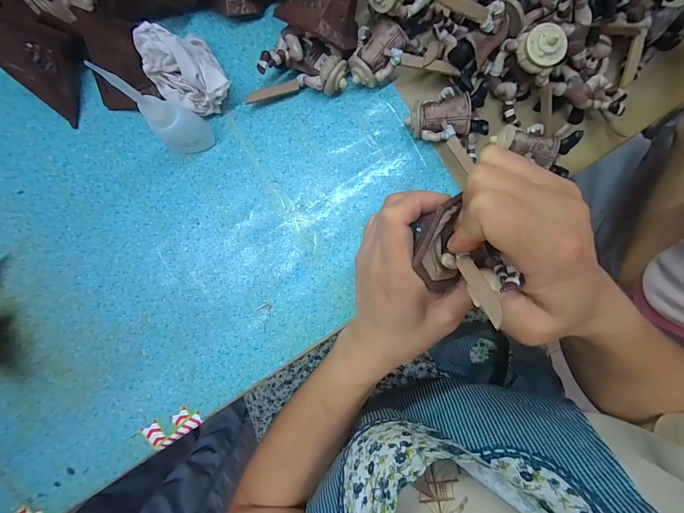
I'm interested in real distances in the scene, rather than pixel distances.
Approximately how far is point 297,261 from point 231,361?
10.7cm

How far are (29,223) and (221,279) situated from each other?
0.175 m

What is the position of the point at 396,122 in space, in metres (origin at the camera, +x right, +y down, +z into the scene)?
(0.047, -0.114, 0.254)

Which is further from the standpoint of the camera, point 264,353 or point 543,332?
point 264,353

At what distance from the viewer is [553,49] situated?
0.197 metres

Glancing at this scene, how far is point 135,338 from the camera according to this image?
0.870 ft

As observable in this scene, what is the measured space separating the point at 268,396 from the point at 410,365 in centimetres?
21.5

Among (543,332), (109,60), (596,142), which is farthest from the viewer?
(596,142)

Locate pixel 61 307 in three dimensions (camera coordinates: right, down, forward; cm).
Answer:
(-24.9, 4.5, 26.5)

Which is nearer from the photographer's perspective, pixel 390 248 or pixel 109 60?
pixel 390 248

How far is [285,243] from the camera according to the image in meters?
0.259

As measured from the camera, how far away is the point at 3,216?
262mm

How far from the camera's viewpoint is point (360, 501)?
18.1cm

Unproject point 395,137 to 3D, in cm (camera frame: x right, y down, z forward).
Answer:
(4.5, -10.1, 25.5)

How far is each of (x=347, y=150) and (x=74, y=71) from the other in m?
0.227

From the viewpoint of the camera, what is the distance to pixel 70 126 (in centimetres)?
25.7

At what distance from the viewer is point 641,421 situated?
0.241 metres

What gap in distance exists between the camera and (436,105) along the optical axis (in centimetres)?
23.0

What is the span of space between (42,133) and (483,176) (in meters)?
0.352

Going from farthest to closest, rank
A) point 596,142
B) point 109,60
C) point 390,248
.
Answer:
point 596,142 > point 109,60 > point 390,248

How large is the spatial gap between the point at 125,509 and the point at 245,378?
70.4cm

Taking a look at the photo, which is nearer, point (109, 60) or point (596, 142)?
point (109, 60)

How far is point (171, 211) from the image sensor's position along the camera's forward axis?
0.848 feet
